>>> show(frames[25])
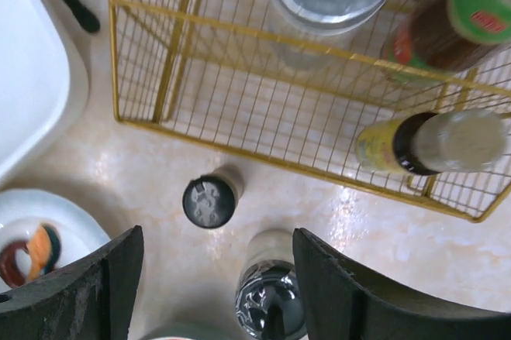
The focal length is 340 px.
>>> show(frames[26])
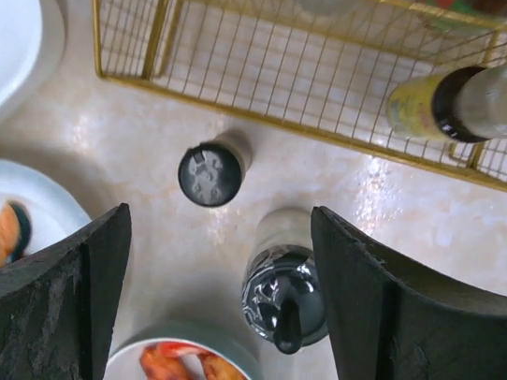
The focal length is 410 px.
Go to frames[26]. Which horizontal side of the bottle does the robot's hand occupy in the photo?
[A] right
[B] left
[B]
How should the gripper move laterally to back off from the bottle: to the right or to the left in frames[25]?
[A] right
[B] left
[B]
